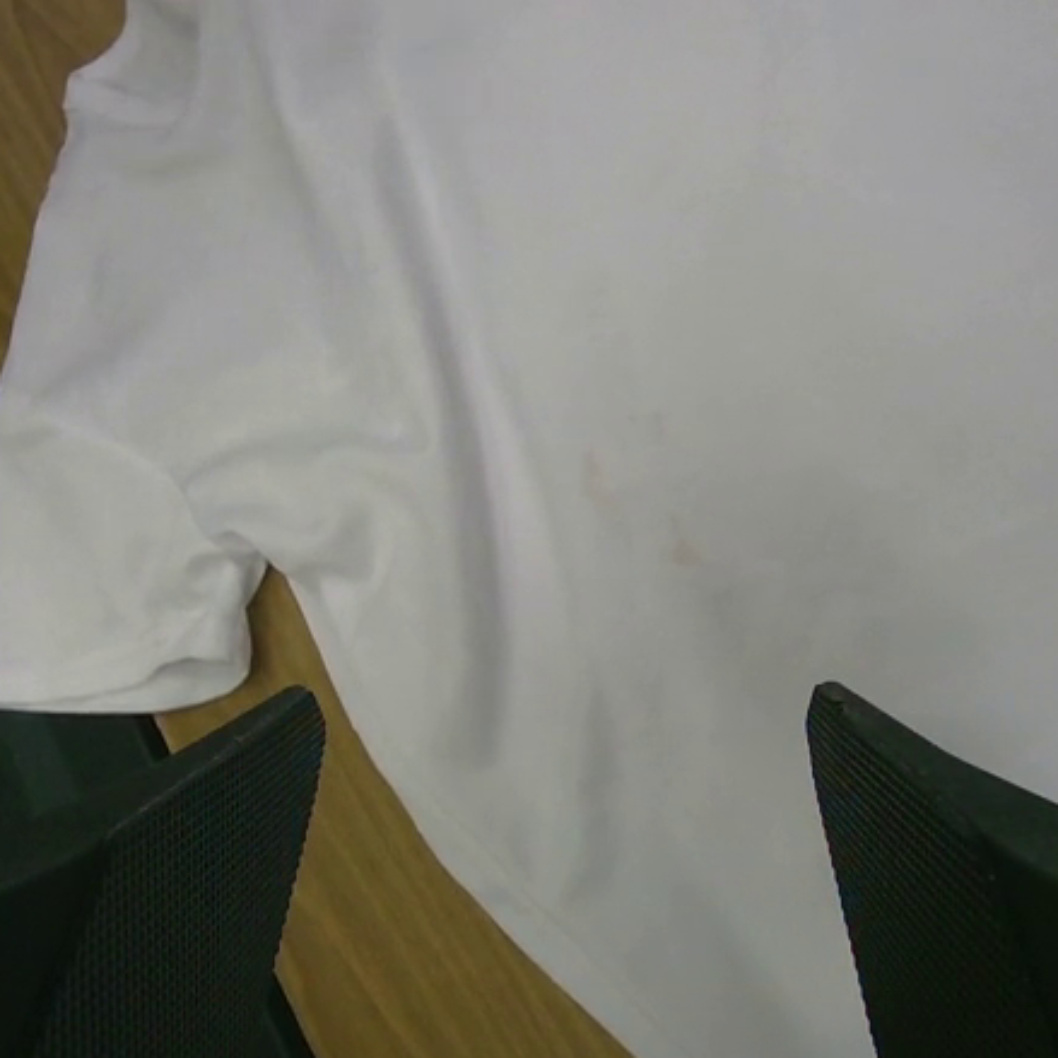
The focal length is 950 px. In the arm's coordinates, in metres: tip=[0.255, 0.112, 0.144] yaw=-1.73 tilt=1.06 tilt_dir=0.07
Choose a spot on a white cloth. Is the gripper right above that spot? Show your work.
White cloth: pixel (656, 367)
Where the gripper would land: (757, 711)
Error right in the picture ≈ -0.027 m
Error up in the picture ≈ 0.106 m
Picture right, in the arm's axes = (cos(yaw), sin(yaw)) = (cos(-1.73), sin(-1.73)) = (-0.159, -0.987)
Picture up, in the arm's axes = (-sin(yaw), cos(yaw)) = (0.987, -0.159)
Move = error right · picture right + error up · picture up = -0.027 · (-0.159, -0.987) + 0.106 · (0.987, -0.159) = (0.109, 0.010) m
Goal = tip + move = (0.255, 0.112) + (0.109, 0.010) = (0.364, 0.122) m
Distance to move = √(0.109² + 0.010²) = 0.109 m
Lined up (within 0.02 m)? 0.109 ≥ 0.02, so no
